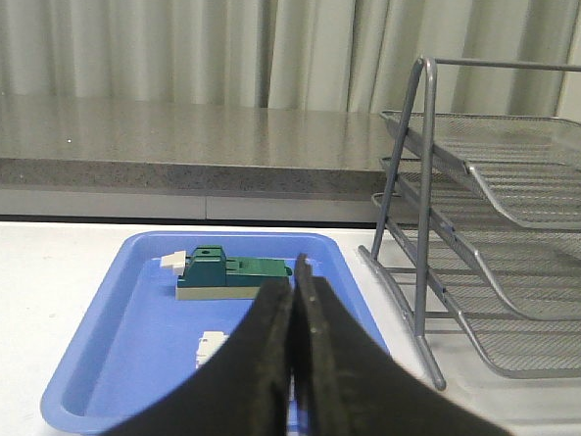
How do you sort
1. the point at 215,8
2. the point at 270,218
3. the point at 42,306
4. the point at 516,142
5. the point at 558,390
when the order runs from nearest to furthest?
the point at 558,390 → the point at 42,306 → the point at 516,142 → the point at 270,218 → the point at 215,8

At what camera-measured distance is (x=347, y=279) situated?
531 millimetres

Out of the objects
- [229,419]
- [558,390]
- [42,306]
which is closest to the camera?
[229,419]

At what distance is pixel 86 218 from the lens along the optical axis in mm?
719

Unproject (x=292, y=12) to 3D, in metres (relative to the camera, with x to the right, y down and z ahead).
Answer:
(0.005, -0.508, 1.173)

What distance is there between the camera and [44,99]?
1.147 metres

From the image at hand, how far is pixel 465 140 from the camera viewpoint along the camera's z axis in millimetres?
644

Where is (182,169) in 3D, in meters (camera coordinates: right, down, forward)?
(-0.155, -0.071, 0.692)

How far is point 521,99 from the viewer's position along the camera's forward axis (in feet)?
4.547

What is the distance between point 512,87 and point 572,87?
218 millimetres

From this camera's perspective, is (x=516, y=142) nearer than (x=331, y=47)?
Yes

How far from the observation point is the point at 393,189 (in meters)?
0.565

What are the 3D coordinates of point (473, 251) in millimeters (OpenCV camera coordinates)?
(142, 26, 375)

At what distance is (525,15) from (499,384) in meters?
1.202

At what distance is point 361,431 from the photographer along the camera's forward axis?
0.201 feet

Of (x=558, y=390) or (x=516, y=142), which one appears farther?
(x=516, y=142)

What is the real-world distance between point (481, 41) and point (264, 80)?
24.22 inches

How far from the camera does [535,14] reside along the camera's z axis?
4.272ft

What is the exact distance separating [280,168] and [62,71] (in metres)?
0.807

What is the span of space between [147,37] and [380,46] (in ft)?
1.940

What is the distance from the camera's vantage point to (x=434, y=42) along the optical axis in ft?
4.240

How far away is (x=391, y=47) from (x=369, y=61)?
6.5 cm
